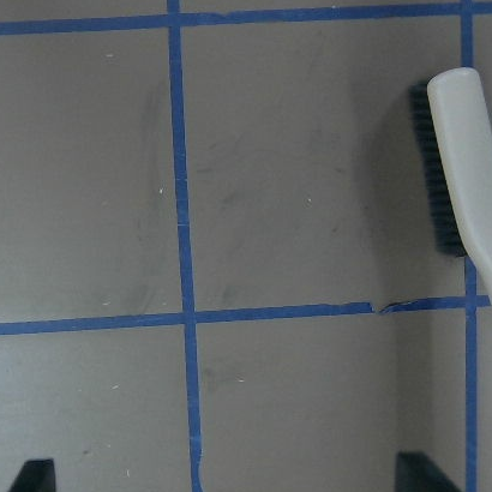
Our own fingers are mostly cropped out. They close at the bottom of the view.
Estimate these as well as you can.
shift to point the jaws at the smooth cream-white plastic handle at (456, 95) = 187 mm to the right, then 158 mm up
forward fingertip travel left to the smooth cream-white plastic handle = 265 mm
